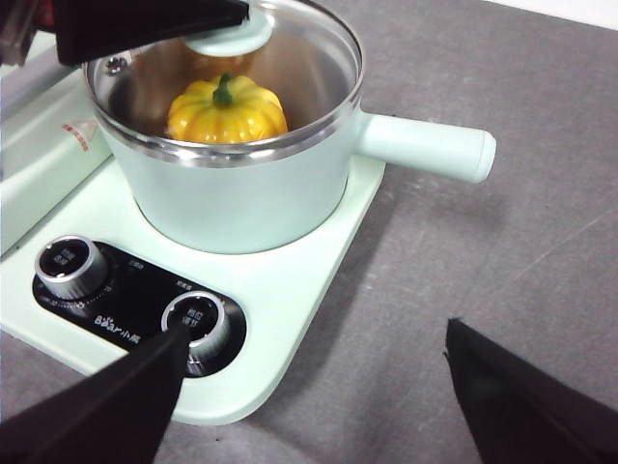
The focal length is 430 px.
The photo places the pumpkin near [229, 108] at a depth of 29 centimetres.
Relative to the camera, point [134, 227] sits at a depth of 29 centimetres.
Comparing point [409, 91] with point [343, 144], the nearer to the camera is point [343, 144].
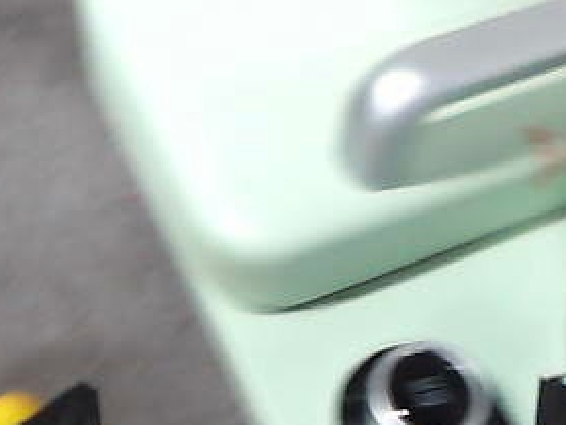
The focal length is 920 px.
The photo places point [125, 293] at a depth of 37 centimetres.
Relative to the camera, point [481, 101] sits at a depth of 31 centimetres.
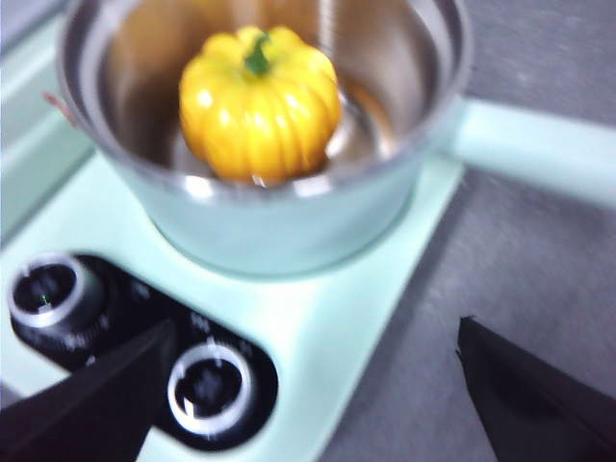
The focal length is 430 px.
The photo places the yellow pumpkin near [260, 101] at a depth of 20 centimetres.
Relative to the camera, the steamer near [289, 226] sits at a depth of 16 centimetres.
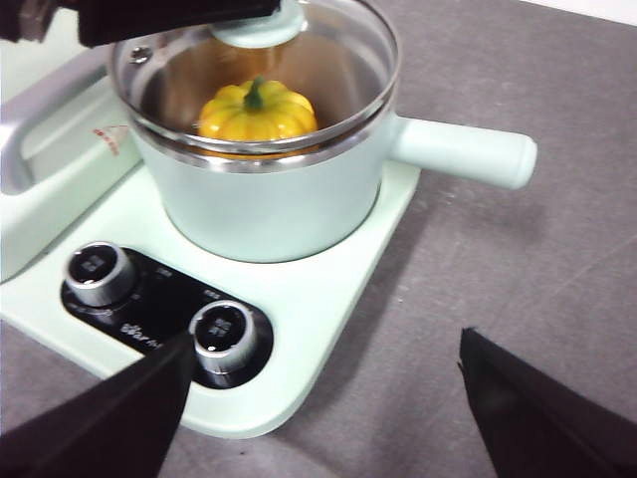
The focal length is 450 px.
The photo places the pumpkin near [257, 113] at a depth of 29 centimetres.
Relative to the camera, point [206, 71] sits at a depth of 30 centimetres.
